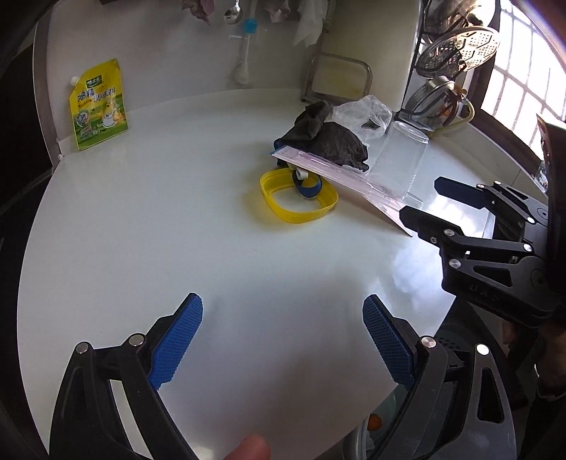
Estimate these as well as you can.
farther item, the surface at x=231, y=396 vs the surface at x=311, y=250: the surface at x=311, y=250
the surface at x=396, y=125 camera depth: 215 millimetres
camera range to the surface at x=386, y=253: 195 millimetres
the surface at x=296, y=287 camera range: 160 millimetres
